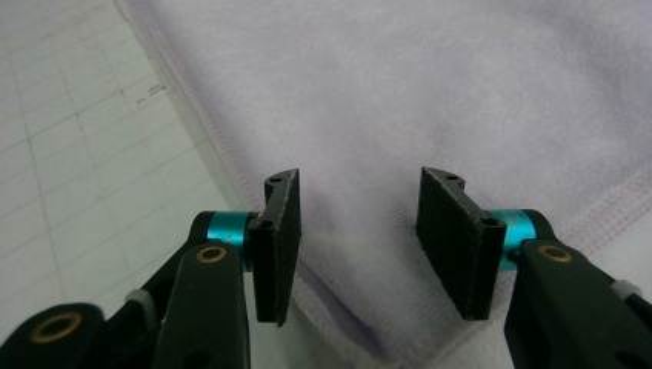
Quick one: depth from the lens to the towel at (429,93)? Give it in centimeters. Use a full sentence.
The towel at (429,93) appears at a camera distance of 15.0 cm.

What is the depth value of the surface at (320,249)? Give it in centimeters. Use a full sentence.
The surface at (320,249) appears at a camera distance of 11.4 cm.

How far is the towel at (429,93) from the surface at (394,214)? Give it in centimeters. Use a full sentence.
The surface at (394,214) lies at a distance from the towel at (429,93) of about 6.4 cm.

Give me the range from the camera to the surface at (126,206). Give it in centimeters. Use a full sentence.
From the viewpoint of this photo, the surface at (126,206) is 13.5 cm away.

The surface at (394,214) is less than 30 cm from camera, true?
Yes

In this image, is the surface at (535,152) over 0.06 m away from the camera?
Yes

